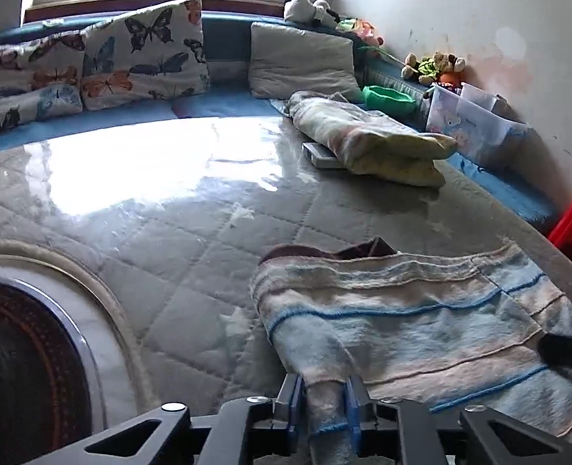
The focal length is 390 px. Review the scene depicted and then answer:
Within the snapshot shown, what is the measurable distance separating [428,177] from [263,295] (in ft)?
0.987

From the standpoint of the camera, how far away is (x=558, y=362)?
0.589ft

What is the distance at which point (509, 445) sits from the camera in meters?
0.071

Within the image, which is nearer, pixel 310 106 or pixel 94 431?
pixel 94 431

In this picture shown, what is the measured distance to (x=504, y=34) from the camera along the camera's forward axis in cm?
151.5

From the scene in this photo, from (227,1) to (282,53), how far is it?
63.1 centimetres

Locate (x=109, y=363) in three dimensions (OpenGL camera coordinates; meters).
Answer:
(-0.099, -0.068, -0.187)

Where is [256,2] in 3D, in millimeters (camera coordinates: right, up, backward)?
(-218, 1459, -2118)

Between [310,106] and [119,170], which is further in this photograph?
[310,106]

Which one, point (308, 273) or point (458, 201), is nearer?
point (308, 273)

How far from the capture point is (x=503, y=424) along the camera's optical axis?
7.8 cm

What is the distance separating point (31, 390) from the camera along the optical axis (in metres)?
0.162

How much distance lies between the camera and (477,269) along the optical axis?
10.07 inches

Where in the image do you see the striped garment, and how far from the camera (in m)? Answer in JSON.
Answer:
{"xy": [423, 325], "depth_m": 0.207}

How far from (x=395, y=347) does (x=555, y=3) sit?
1.937 m

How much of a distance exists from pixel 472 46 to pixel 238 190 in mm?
1937

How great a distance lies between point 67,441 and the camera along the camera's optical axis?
144mm

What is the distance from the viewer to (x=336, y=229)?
1.061 ft
